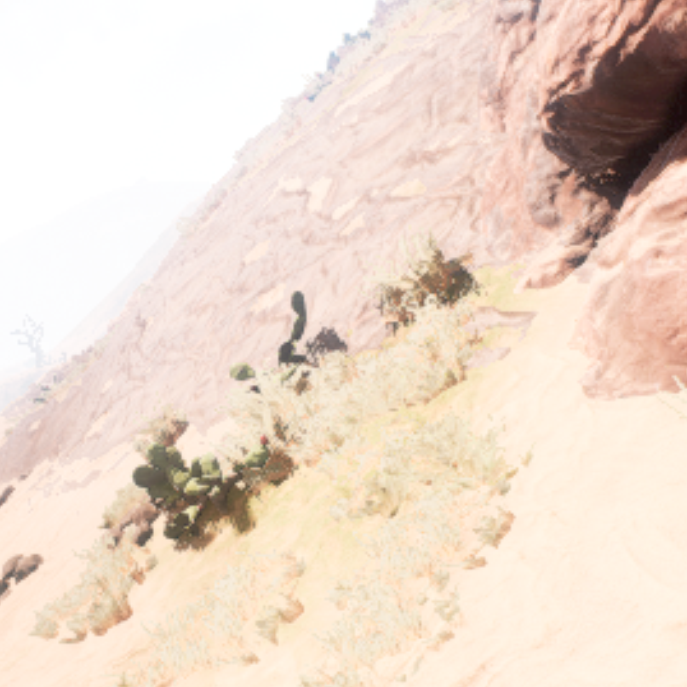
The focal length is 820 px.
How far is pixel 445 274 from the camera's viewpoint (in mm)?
5144

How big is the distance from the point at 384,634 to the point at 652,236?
1.83 m

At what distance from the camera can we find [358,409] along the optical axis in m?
4.30

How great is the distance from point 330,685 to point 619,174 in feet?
10.2

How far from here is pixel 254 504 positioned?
434 centimetres

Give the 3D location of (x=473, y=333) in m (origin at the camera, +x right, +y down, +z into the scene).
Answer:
(0.65, -0.03, 4.55)

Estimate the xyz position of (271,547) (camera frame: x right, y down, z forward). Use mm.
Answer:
(-349, 966, 3773)

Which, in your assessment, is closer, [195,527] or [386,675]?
[386,675]

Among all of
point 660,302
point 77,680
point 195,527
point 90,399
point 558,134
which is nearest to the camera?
point 660,302

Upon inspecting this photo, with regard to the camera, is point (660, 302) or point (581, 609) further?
point (660, 302)

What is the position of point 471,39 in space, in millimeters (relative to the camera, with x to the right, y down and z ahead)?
(1087, -2774, 8222)

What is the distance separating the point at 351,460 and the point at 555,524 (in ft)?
4.74

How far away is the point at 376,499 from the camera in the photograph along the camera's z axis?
3.67m

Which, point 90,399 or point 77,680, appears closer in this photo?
point 77,680

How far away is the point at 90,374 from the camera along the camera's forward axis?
45.3 ft

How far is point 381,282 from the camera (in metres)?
5.20

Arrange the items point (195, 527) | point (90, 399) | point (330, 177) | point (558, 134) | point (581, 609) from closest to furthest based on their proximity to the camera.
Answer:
point (581, 609)
point (558, 134)
point (195, 527)
point (330, 177)
point (90, 399)

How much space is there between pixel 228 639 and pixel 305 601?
351 millimetres

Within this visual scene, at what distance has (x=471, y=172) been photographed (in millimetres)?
6136

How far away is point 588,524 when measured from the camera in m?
2.71

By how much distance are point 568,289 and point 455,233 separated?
1.48 meters

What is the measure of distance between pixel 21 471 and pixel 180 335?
7098 millimetres

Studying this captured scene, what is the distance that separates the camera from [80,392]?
13.4 m
